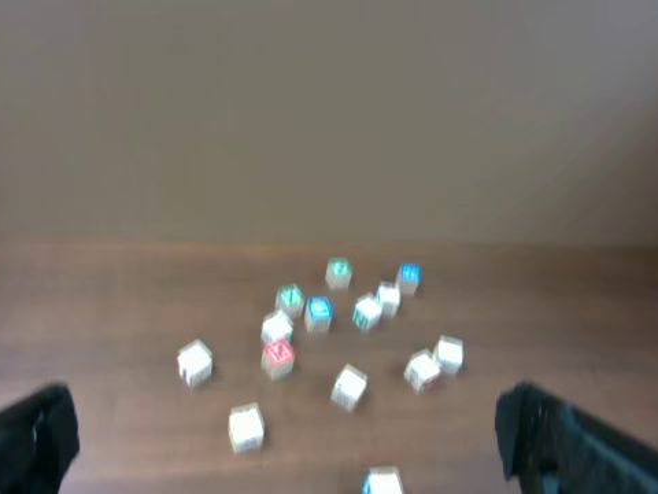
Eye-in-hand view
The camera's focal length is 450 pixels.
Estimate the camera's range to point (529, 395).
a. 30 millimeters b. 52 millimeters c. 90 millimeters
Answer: c. 90 millimeters
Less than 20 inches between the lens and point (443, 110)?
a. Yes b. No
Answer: b. No
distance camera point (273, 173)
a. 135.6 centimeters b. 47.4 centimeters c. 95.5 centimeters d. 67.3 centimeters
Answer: d. 67.3 centimeters
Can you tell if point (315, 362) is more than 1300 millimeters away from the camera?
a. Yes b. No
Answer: b. No
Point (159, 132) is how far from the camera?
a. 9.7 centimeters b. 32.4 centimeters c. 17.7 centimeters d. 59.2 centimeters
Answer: d. 59.2 centimeters
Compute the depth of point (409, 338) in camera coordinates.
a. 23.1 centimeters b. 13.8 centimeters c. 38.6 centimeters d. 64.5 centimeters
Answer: d. 64.5 centimeters
